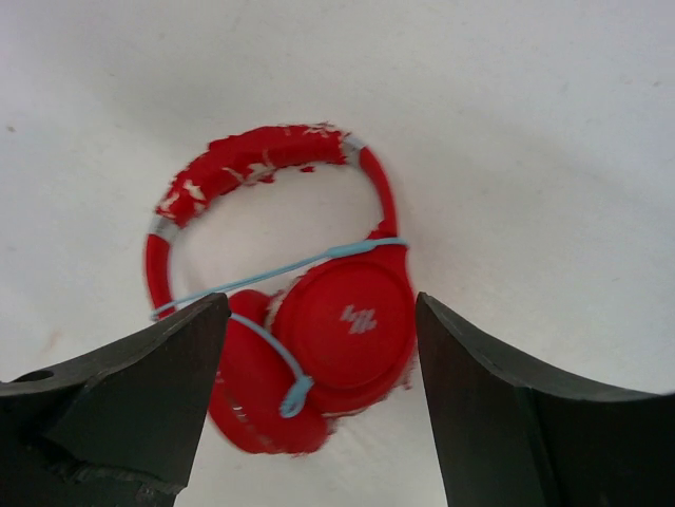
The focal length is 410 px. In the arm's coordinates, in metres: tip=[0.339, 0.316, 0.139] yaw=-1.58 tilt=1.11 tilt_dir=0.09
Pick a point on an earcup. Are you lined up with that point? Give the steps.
Earcup: at (254, 379)
Spot straight below the gripper: (348, 318)
Error right in the image ≈ -0.042 m
Error up in the image ≈ -0.030 m
Image right, in the arm's axes = (cos(yaw), sin(yaw)) = (cos(-1.58), sin(-1.58)) = (-0.009, -1.000)
Image up, in the arm's axes = (-sin(yaw), cos(yaw)) = (1.000, -0.009)
Move = error right × image right + error up × image up = -0.042 × (-0.009, -1.000) + (-0.030) × (1.000, -0.009) = (-0.030, 0.042) m
Target = tip + move = (0.339, 0.316) + (-0.030, 0.042) = (0.309, 0.358) m
Length of the move = √((-0.030)² + 0.042²) = 0.052 m
Lined up (within 0.02 m)? 0.052 ≥ 0.02, so no
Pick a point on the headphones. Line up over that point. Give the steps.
Headphones: at (320, 349)
Spot straight below the gripper: (348, 318)
Error right in the image ≈ -0.013 m
Error up in the image ≈ -0.016 m
Image right, in the arm's axes = (cos(yaw), sin(yaw)) = (cos(-1.58), sin(-1.58)) = (-0.009, -1.000)
Image up, in the arm's axes = (-sin(yaw), cos(yaw)) = (1.000, -0.009)
Move = error right × image right + error up × image up = -0.013 × (-0.009, -1.000) + (-0.016) × (1.000, -0.009) = (-0.016, 0.013) m
Target = tip + move = (0.339, 0.316) + (-0.016, 0.013) = (0.323, 0.329) m
Length of the move = √((-0.016)² + 0.013²) = 0.021 m
Lined up before the move (within 0.02 m)? 0.021 ≥ 0.02, so no
